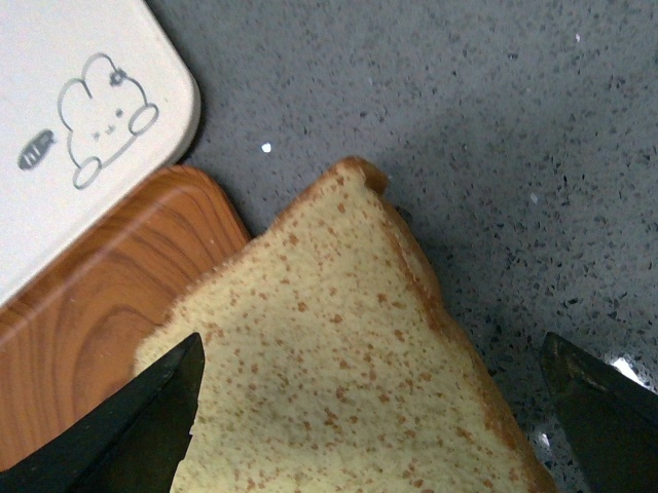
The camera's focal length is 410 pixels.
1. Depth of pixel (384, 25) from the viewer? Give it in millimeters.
Approximately 185 mm
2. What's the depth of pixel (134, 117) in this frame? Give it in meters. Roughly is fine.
Approximately 0.23 m
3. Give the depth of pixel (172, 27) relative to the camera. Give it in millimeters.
Approximately 230 mm
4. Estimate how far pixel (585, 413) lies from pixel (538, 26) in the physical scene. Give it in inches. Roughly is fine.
Approximately 6 in
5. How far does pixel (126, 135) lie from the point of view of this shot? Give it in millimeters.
Approximately 226 mm
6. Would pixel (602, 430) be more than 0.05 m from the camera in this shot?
Yes
